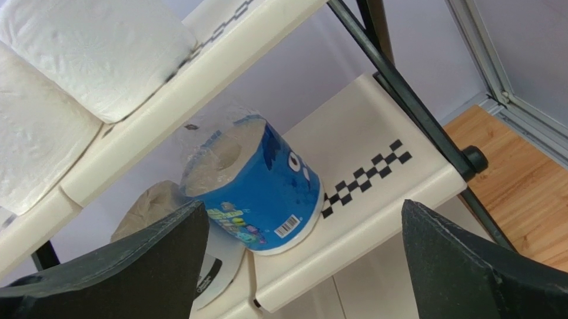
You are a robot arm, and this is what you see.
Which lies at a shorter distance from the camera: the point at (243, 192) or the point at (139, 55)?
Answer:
The closer one is the point at (139, 55).
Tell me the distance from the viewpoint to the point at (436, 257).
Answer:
Looks like 10.3 cm.
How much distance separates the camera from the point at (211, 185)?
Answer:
Its depth is about 34.4 cm.
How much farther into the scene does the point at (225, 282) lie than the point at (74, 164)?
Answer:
Roughly 10.5 cm farther from the camera.
